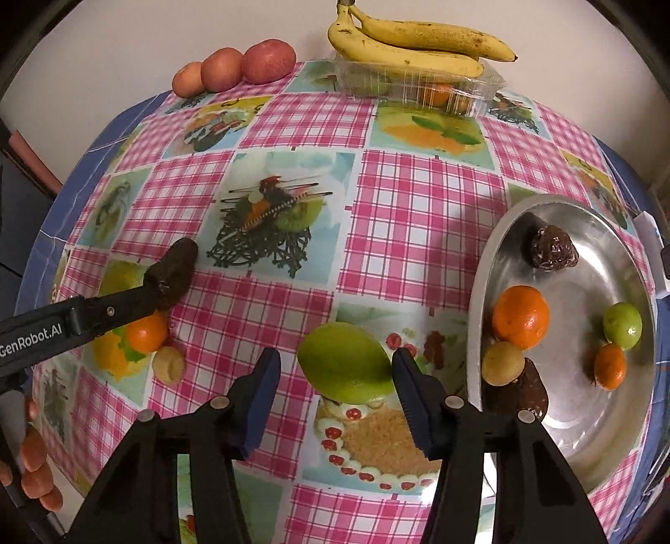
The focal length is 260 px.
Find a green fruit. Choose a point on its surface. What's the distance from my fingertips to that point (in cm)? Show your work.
Where the fingertips would meet: at (335, 357), depth ≈ 12.9 cm
Green fruit: at (340, 357), depth ≈ 11.3 cm
Ahead = object depth - fingertip depth = 11.3 - 12.9 = -1.6 cm
Right of the fingertips ≈ 0.2 cm
Down from the fingertips ≈ -0.5 cm
Total distance = sqrt(ahead^2 + right^2 + down^2) = sqrt((-1.6)^2 + 0.2^2 + (-0.5)^2) = 1.7 cm
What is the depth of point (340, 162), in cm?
19.6
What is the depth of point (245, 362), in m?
0.154
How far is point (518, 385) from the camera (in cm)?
11.0
